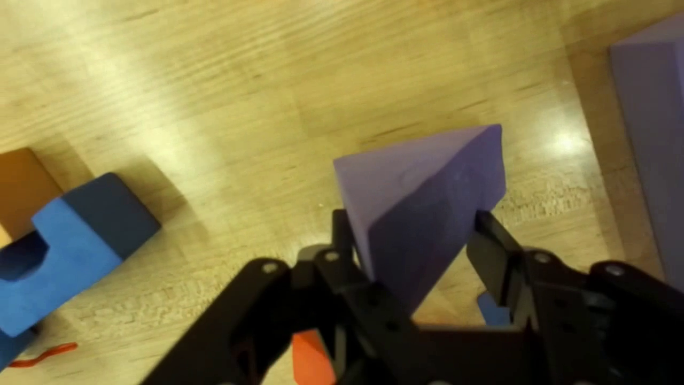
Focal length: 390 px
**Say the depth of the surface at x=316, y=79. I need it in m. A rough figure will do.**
Estimated at 0.18 metres.

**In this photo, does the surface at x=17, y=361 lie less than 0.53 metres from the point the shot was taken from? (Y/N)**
Y

